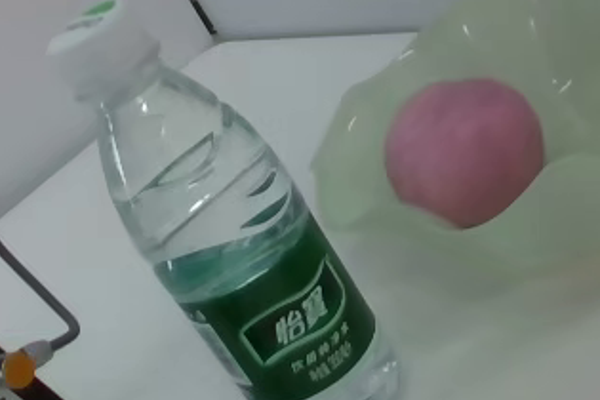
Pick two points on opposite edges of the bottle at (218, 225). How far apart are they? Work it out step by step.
True span ≈ 5.7 cm
Edges: (154, 267), (291, 179)
Span in the image = sqrt((291 - 154)^2 + (267 - 179)^2) = 163 px
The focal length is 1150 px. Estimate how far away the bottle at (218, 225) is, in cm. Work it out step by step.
Distance = focal length * true span / span in the image = 1150 * 5.7 / 163 = 40.2 cm
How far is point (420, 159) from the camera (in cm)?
47.7
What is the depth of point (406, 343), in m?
0.47
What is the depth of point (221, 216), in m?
0.39
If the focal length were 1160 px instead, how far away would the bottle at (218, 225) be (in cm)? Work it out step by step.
Distance = focal length * true span / span in the image = 1160 * 5.7 / 163 = 40.6 cm
